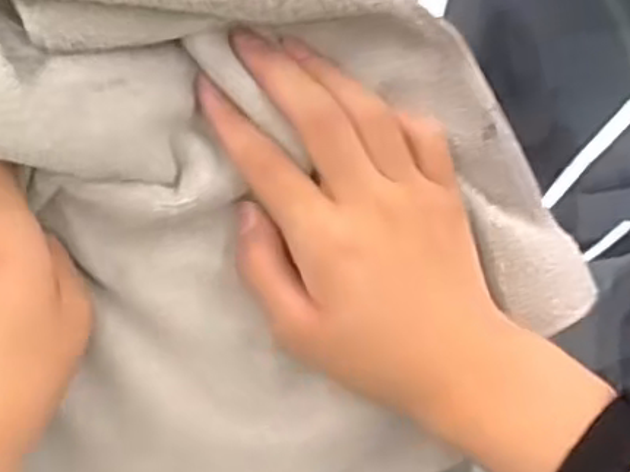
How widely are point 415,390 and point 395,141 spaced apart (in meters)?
0.10

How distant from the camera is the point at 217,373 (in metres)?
0.39

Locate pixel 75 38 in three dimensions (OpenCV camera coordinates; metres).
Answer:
(-0.092, -0.076, 0.332)

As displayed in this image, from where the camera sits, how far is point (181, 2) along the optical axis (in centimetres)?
32.7

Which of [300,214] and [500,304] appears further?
[500,304]

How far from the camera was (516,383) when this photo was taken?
364 millimetres

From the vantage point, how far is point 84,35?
33.3 cm

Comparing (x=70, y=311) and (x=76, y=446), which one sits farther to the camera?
(x=76, y=446)

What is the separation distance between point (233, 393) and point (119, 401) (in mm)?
51

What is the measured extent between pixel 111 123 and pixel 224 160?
2.06 inches

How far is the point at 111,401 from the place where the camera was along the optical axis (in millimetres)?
391

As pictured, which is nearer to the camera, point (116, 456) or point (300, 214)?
point (300, 214)

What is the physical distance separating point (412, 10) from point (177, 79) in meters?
0.10

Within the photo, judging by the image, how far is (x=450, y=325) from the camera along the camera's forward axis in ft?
1.18

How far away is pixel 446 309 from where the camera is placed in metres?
0.36

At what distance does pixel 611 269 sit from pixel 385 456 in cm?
51.3

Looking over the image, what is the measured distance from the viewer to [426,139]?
375mm

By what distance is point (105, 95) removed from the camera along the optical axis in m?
0.34

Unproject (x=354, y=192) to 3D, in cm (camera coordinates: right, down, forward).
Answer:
(1.6, -1.8, 35.4)

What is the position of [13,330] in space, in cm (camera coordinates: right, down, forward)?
(-11.5, 3.6, 33.2)

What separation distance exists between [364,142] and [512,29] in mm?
1515
